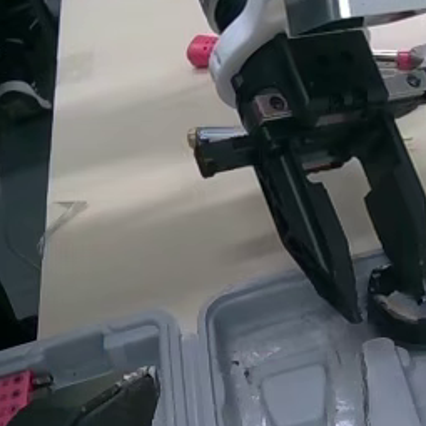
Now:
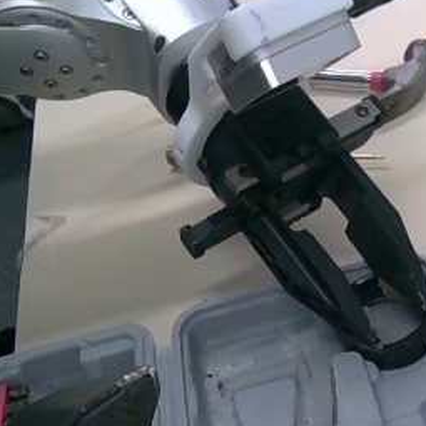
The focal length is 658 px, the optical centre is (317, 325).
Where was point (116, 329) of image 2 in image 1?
[140, 316]
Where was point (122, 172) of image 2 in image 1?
[144, 157]
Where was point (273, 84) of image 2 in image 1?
moved
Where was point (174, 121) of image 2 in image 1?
moved
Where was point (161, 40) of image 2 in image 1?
moved
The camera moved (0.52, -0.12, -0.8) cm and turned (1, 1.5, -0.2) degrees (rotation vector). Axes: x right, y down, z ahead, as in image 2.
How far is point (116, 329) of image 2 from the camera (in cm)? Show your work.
Match in image 1: (140, 316)
Lens distortion: small
Corrected for the turn = (140, 316) rotated by (-1, -1.5, 0.2) degrees = (121, 327)
Shift in x = 121 - 116 = 5 px, too small to triangulate
Depth by eye ≈ 28.9 cm
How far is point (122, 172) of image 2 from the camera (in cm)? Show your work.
Match in image 1: (144, 157)
Lens distortion: small
Corrected for the turn = (144, 157) rotated by (-1, -1.5, 0.2) degrees = (127, 167)
Shift in x = 127 - 122 = 5 px, too small to triangulate
Depth by eye ≈ 40.5 cm
